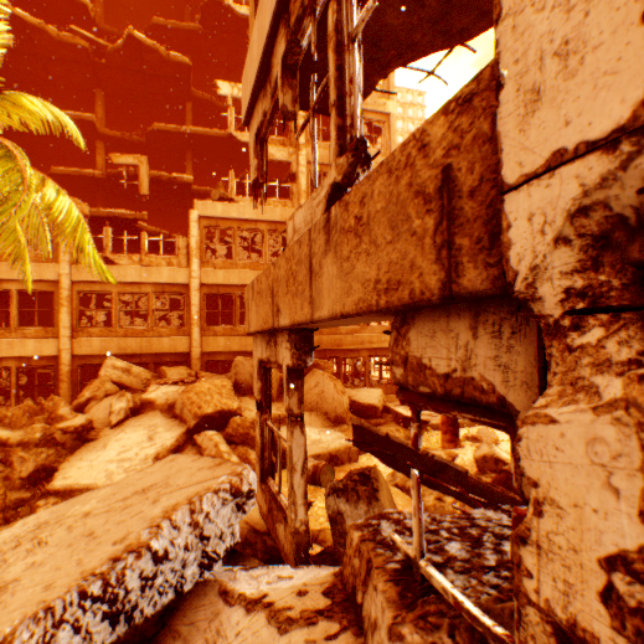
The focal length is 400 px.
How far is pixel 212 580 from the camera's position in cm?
291

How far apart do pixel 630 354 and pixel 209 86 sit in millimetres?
32742

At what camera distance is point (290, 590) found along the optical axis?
8.58 ft

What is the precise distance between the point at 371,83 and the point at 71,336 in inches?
593

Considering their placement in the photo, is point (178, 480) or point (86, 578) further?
point (178, 480)

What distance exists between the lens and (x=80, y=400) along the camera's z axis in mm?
13176

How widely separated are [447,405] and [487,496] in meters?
3.63

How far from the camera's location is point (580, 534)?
0.85 m

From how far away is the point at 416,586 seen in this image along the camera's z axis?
185 cm

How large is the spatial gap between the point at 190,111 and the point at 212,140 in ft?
10.4

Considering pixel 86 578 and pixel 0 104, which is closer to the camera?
pixel 86 578

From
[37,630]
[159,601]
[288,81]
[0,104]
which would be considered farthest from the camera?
[0,104]

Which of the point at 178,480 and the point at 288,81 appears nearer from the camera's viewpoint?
the point at 178,480

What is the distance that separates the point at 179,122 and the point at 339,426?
2423 cm

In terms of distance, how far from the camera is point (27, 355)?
14.8 m

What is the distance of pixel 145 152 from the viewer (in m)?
24.4

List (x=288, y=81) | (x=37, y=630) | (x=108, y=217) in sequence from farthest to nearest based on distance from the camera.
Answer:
(x=108, y=217)
(x=288, y=81)
(x=37, y=630)

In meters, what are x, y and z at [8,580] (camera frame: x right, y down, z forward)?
(-2.21, 1.82, 2.63)

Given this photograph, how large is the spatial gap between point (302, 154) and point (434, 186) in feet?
63.1

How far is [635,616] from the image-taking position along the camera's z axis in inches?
29.8

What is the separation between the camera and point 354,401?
14447 mm

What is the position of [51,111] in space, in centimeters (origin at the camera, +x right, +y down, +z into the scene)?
(-552, -429, 792)

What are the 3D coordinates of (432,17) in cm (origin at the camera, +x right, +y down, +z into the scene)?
(118, -327, 443)
